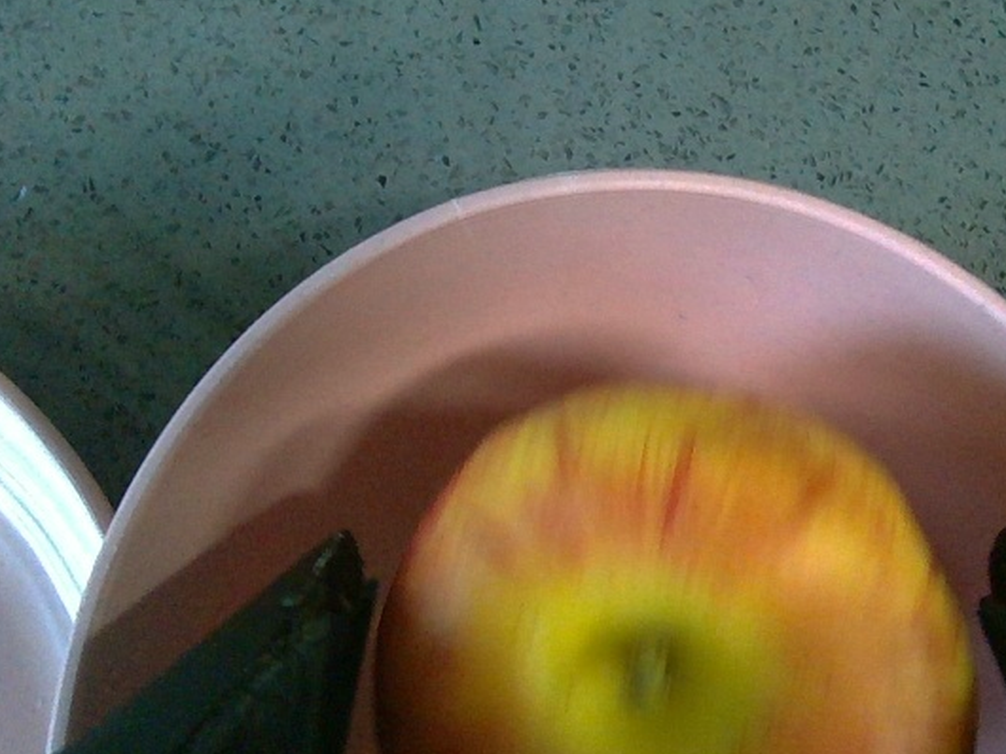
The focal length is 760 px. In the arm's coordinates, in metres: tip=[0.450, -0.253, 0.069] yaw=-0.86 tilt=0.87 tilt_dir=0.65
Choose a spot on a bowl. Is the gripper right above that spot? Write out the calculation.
Bowl: at (614, 279)
Where the gripper would land: (660, 541)
Gap right in the picture ≈ -0.007 m
Gap up in the picture ≈ 0.038 m
Picture right, in the arm's axes = (cos(yaw), sin(yaw)) = (cos(-0.86), sin(-0.86)) = (0.652, -0.758)
Picture up, in the arm's axes = (-sin(yaw), cos(yaw)) = (0.758, 0.652)
Move = gap right × picture right + gap up × picture up = -0.007 × (0.652, -0.758) + 0.038 × (0.758, 0.652) = (0.024, 0.030) m
New position = tip + move = (0.450, -0.253) + (0.024, 0.030) = (0.474, -0.223) m
Length of the move = √(0.024² + 0.030²) = 0.038 m
Lined up (within 0.02 m)? 0.038 ≥ 0.02, so no
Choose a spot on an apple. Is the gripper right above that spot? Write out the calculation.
Apple: at (675, 646)
Where the gripper would land: (660, 541)
Gap right in the picture ≈ -0.004 m
Gap up in the picture ≈ -0.014 m
Picture right, in the arm's axes = (cos(yaw), sin(yaw)) = (cos(-0.86), sin(-0.86)) = (0.652, -0.758)
Picture up, in the arm's axes = (-sin(yaw), cos(yaw)) = (0.758, 0.652)
Move = gap right × picture right + gap up × picture up = -0.004 × (0.652, -0.758) + (-0.014) × (0.758, 0.652) = (-0.013, -0.006) m
New position = tip + move = (0.450, -0.253) + (-0.013, -0.006) = (0.437, -0.259) m
Length of the move = √((-0.013)² + (-0.006)²) = 0.014 m
Lined up (within 0.02 m)? 0.014 < 0.02, so yes
